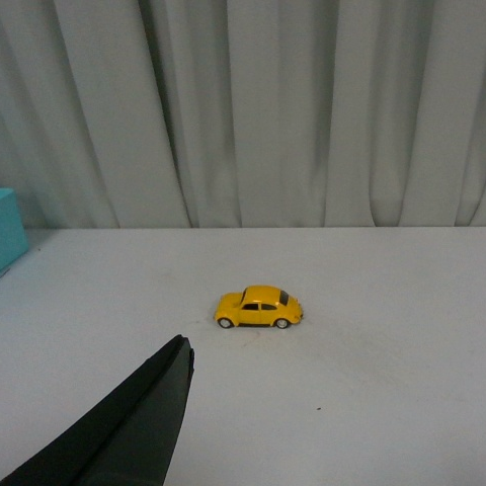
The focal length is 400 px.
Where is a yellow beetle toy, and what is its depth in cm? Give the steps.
Location: (259, 310)
Edges: (217, 307), (301, 307)
Span in the image = 301 - 217 = 84 px
True span ~ 9.8 cm
Distance from the camera = focal length * true span / span in the image = 400 * 9.8 / 84 = 46.7 cm
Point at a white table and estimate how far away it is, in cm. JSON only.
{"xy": [405, 406], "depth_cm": 39.0}
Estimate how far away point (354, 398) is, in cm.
39.9
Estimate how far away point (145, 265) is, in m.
0.622
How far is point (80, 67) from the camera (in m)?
0.532
